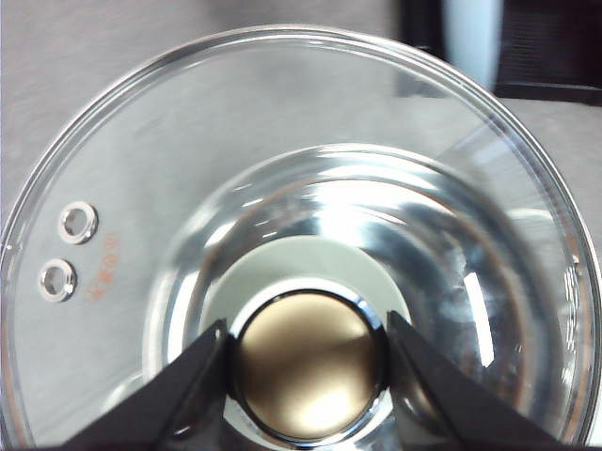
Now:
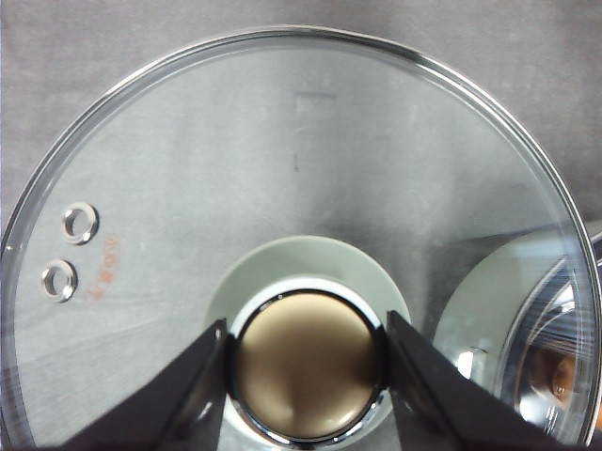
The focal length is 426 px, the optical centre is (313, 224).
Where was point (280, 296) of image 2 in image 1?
moved
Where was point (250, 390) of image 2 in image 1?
moved
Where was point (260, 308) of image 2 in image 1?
moved
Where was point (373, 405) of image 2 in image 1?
moved
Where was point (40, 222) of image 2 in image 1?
moved
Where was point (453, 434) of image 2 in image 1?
on the gripper
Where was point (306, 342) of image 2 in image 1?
moved
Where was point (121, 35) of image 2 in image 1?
out of view
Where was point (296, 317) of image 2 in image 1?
moved
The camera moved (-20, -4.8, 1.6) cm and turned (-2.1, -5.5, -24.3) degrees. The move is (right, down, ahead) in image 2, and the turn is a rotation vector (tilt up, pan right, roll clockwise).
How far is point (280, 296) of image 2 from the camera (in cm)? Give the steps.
In image 1: it moved, so can't triangulate
Depth by eye ≈ 11.5 cm
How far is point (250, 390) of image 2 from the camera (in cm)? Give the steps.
In image 1: it moved, so can't triangulate
Depth by eye ≈ 11.1 cm
